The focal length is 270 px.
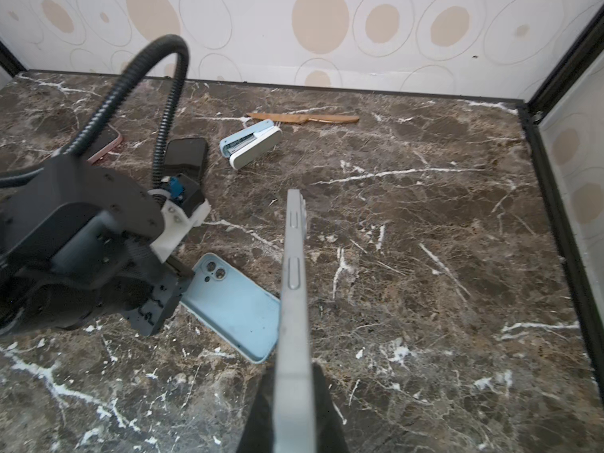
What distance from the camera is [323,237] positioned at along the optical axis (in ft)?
1.288

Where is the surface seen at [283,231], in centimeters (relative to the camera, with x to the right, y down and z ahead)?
(-2.8, 0.7, 40.0)

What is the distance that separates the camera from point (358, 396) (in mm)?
300

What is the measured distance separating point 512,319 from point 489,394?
9.0 centimetres

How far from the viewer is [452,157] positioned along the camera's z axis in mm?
452

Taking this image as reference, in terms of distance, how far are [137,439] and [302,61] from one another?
24.59 inches

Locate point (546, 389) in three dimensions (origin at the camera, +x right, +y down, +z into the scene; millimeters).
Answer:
(264, 165, 297)

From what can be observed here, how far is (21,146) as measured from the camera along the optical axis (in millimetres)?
511

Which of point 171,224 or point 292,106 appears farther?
point 292,106

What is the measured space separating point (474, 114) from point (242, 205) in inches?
17.43

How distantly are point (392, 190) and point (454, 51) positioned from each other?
0.280 m

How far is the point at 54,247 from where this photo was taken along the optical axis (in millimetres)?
150

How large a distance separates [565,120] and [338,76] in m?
0.408

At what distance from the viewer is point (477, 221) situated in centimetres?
39.5

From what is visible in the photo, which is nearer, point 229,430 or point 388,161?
point 229,430

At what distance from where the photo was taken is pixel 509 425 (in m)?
0.284

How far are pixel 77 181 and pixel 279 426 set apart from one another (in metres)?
0.164

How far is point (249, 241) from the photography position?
0.394m

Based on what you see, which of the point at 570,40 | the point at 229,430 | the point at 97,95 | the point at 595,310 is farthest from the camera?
the point at 97,95

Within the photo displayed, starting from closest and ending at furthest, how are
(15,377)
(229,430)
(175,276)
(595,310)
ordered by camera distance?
(175,276) → (229,430) → (15,377) → (595,310)

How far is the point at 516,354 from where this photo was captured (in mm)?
314

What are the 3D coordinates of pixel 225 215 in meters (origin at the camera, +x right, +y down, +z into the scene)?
(-0.120, -0.015, 0.416)

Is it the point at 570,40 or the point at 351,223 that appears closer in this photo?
the point at 351,223
